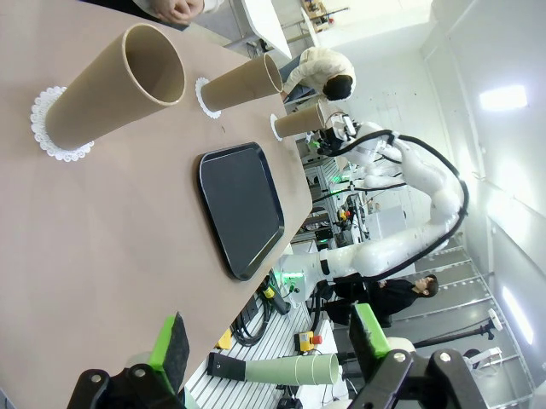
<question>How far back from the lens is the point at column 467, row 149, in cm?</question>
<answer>363.4</answer>
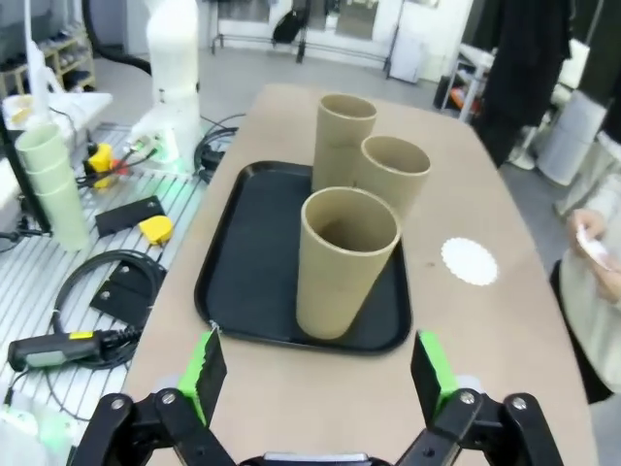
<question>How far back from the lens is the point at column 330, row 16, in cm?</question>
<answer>328.4</answer>
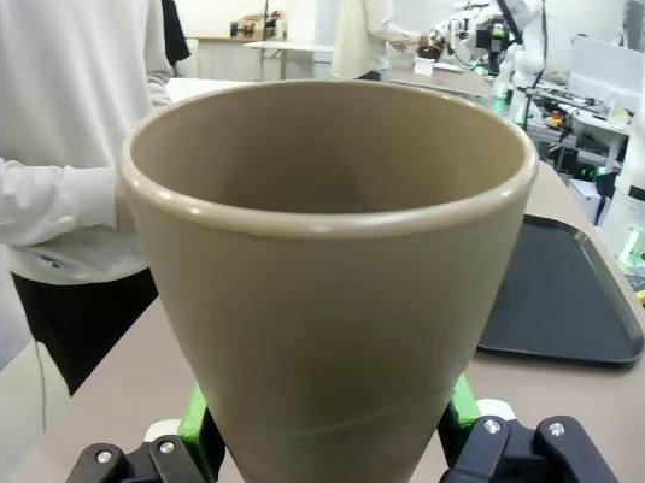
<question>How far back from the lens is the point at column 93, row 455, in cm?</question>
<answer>8.0</answer>
